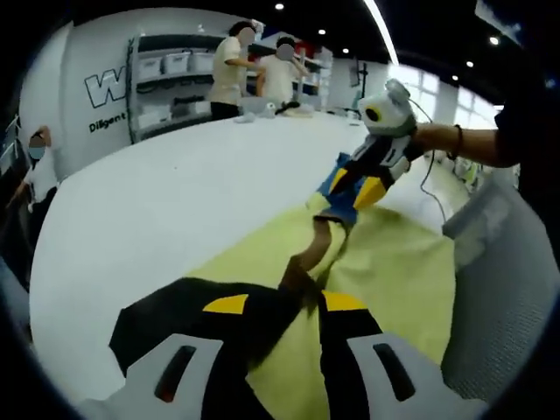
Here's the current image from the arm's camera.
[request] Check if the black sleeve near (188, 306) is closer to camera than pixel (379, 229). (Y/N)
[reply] Y
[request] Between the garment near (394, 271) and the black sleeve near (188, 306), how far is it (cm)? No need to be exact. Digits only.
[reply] 22
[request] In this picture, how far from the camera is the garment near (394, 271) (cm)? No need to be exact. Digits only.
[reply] 19
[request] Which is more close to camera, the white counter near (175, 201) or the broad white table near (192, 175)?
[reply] white counter
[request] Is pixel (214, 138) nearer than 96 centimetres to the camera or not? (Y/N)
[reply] Y
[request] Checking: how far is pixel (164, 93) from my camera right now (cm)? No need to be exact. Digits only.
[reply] 179
